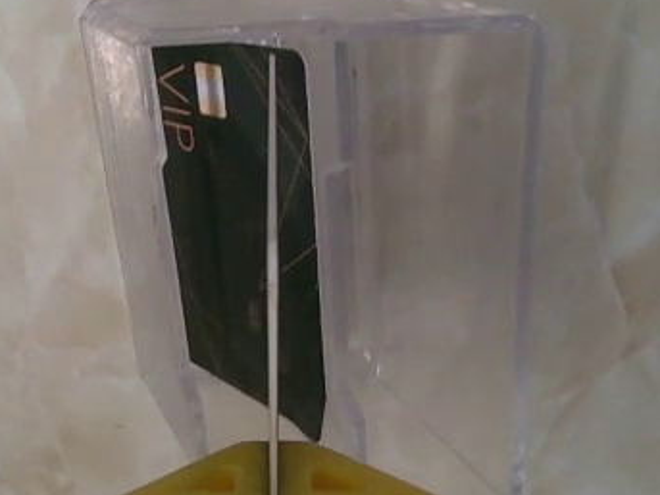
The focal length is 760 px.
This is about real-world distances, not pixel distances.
The Euclidean distance from the spot at (426, 162) to the spot at (601, 436) measures 4.3 inches.
The z-distance from the camera to the spot at (399, 274) is 8.2 inches.
The estimated depth of the spot at (27, 243) from the camera is 7.5 inches.
As far as I can tell, the spot at (343, 35) is 7.0 inches from the camera.
The spot at (583, 104) has a depth from the camera of 7.7 inches.
From the lens, the spot at (253, 426) is about 8.7 inches away.
Of the spot at (601, 436) and the spot at (426, 162), the shallower in depth is the spot at (426, 162).
